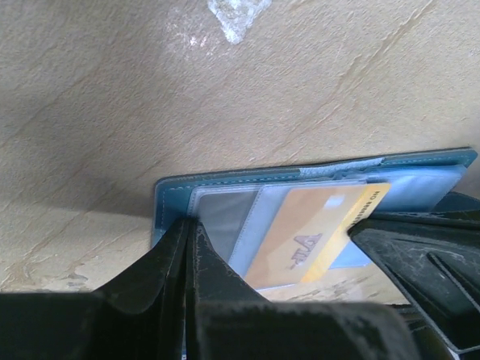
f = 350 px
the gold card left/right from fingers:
2.4 inches to the right.
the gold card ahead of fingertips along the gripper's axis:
0.5 inches.
